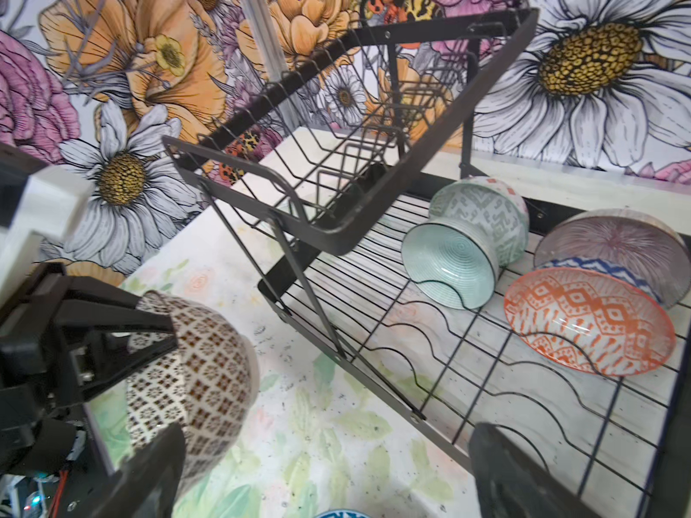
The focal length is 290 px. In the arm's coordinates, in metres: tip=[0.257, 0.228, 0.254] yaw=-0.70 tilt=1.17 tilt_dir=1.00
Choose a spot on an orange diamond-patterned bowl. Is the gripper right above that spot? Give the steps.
Orange diamond-patterned bowl: at (585, 308)
Where the gripper would land: (399, 495)
Offset right in the image ≈ 0.211 m
Offset up in the image ≈ 0.138 m
Image right, in the arm's axes = (cos(yaw), sin(yaw)) = (cos(-0.70), sin(-0.70)) = (0.765, -0.644)
Image up, in the arm's axes = (-sin(yaw), cos(yaw)) = (0.644, 0.765)
Move = offset right × image right + offset up × image up = 0.211 × (0.765, -0.644) + 0.138 × (0.644, 0.765) = (0.250, -0.030) m
Target = tip + move = (0.257, 0.228) + (0.250, -0.030) = (0.507, 0.198) m
Distance to move = √(0.250² + (-0.030)²) = 0.252 m
Lined up (within 0.02 m)? 0.252 ≥ 0.02, so no
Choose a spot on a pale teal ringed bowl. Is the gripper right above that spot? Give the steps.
Pale teal ringed bowl: at (447, 249)
Where the gripper would land: (399, 495)
Offset right in the image ≈ 0.100 m
Offset up in the image ≈ 0.229 m
Image right, in the arm's axes = (cos(yaw), sin(yaw)) = (cos(-0.70), sin(-0.70)) = (0.765, -0.644)
Image up, in the arm's axes = (-sin(yaw), cos(yaw)) = (0.644, 0.765)
Move = offset right × image right + offset up × image up = 0.100 × (0.765, -0.644) + 0.229 × (0.644, 0.765) = (0.224, 0.111) m
Target = tip + move = (0.257, 0.228) + (0.224, 0.111) = (0.481, 0.339) m
Distance to move = √(0.224² + 0.111²) = 0.250 m
Lined up (within 0.02 m)? 0.250 ≥ 0.02, so no
